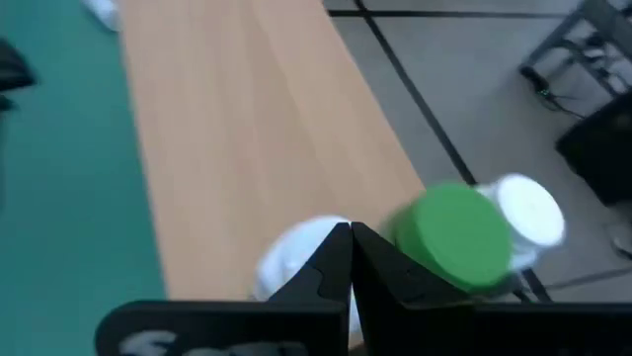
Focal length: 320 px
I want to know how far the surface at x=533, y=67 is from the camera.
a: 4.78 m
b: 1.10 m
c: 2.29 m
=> c
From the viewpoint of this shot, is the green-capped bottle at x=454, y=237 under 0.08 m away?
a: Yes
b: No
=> b
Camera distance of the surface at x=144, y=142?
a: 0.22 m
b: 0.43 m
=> a
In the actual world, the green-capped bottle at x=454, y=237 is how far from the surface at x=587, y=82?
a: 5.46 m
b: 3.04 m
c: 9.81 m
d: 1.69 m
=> b
